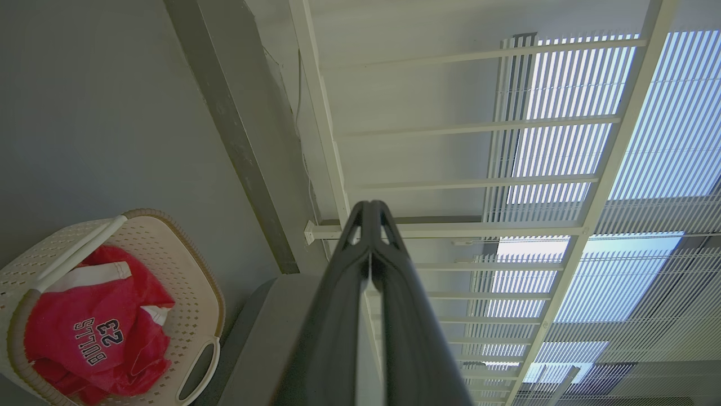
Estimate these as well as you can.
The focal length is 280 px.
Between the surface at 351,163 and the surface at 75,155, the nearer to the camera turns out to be the surface at 75,155.
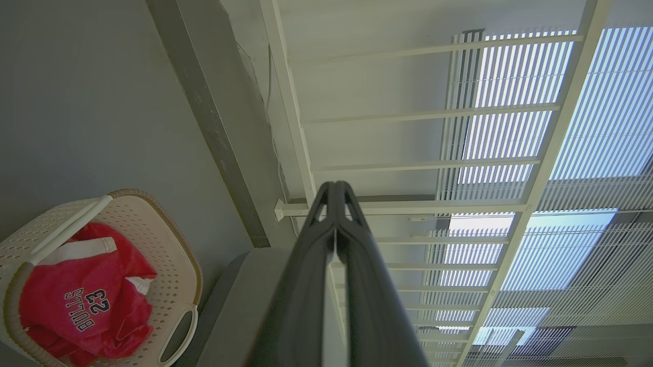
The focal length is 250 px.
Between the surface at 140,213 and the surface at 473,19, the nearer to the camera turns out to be the surface at 140,213.
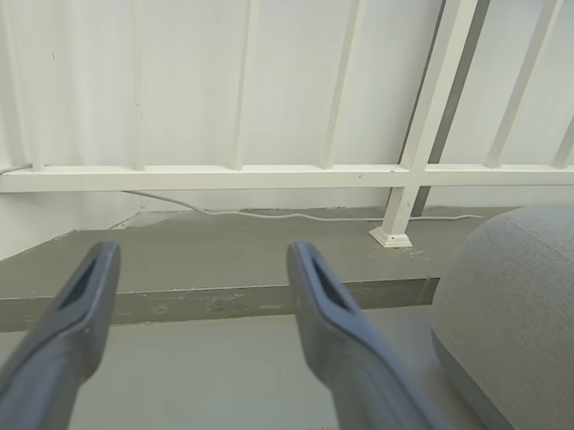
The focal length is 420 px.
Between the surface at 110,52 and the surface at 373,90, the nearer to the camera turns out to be the surface at 110,52.
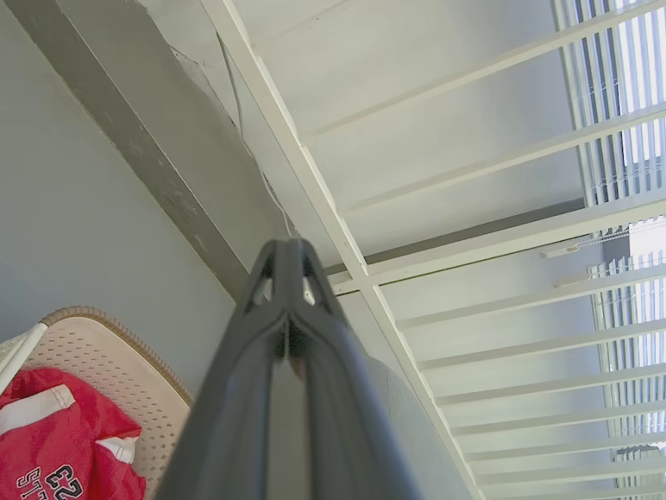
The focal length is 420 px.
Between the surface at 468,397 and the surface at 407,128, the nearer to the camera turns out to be the surface at 407,128.
